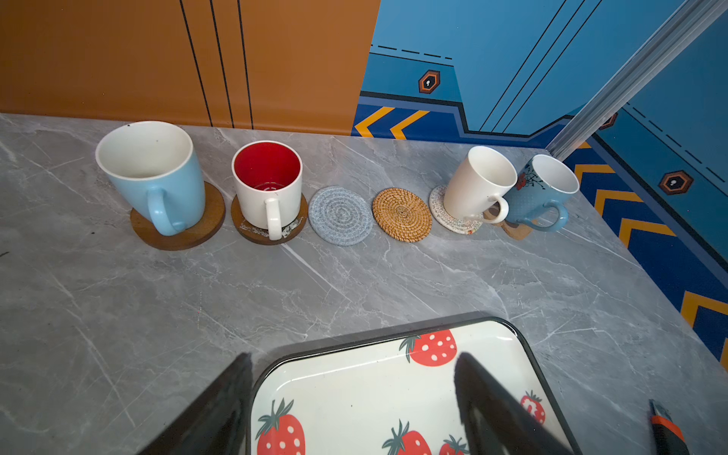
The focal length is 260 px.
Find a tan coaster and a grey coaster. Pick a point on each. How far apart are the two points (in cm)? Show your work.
Tan coaster: at (400, 211), depth ≈ 44.3 cm
Grey coaster: at (339, 212), depth ≈ 41.2 cm
Difference across the image ≈ 10.3 cm
Depth difference = 44.3 − 41.2 = 3.1 cm
Straight-line distance = √(difference across the image² + depth difference²) = √(10.3² + 3.1²) = 10.8 cm
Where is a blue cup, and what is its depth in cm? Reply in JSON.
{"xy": [145, 154], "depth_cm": 29.4}
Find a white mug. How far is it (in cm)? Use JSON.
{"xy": [484, 179], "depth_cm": 37.1}
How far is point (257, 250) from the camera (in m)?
0.353
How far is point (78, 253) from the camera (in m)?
0.302
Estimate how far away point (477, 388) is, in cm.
7.8
